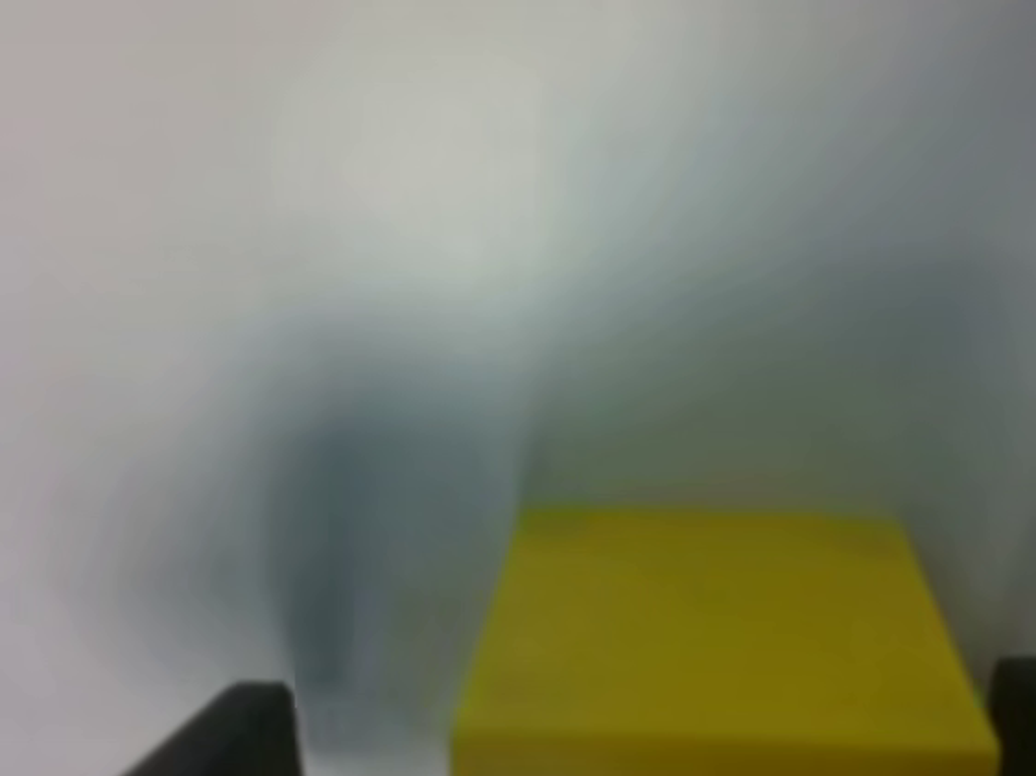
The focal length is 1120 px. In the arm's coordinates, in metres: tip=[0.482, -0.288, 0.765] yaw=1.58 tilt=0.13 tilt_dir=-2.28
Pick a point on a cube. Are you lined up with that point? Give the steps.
Cube: at (710, 699)
Going straight down, the gripper lands at: (617, 723)
Error right in the picture ≈ 0.008 m
Error up in the picture ≈ 0.016 m
Picture right, in the arm's axes = (cos(yaw), sin(yaw)) = (cos(1.58), sin(1.58)) = (-0.009, 1.000)
Picture up, in the arm's axes = (-sin(yaw), cos(yaw)) = (-1.000, -0.009)
Move = error right × picture right + error up × picture up = 0.008 × (-0.009, 1.000) + 0.016 × (-1.000, -0.009) = (-0.016, 0.008) m
Goal = tip + move = (0.482, -0.288) + (-0.016, 0.008) = (0.466, -0.280) m
Length of the move = √((-0.016)² + 0.008²) = 0.018 m
Lined up (within 0.02 m)? 0.018 < 0.02, so yes
